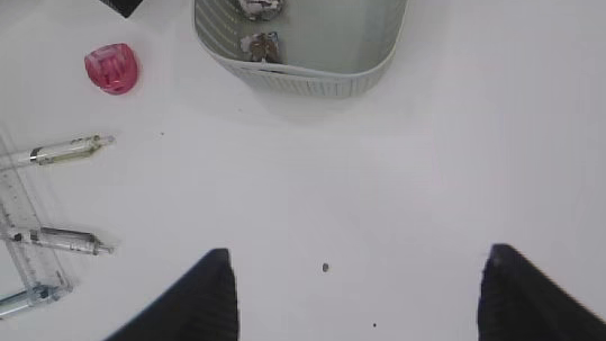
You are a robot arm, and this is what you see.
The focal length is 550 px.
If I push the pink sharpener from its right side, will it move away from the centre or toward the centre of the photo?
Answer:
away from the centre
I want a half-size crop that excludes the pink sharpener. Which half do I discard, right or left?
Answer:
left
